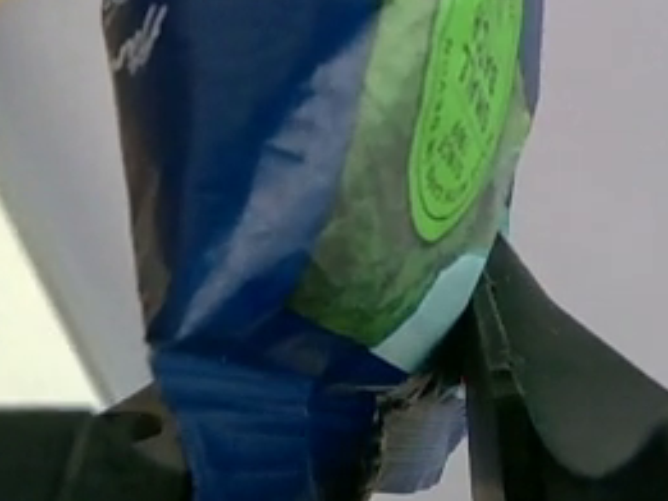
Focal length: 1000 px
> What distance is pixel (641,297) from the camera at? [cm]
I'd estimate 65.1 cm.
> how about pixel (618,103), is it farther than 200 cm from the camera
No
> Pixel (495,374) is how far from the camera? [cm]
Roughly 9.1 cm from the viewpoint.
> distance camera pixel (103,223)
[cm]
It's roughly 85.1 cm from the lens.
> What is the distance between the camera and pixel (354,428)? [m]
Estimated at 0.089 m.
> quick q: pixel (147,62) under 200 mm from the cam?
Yes
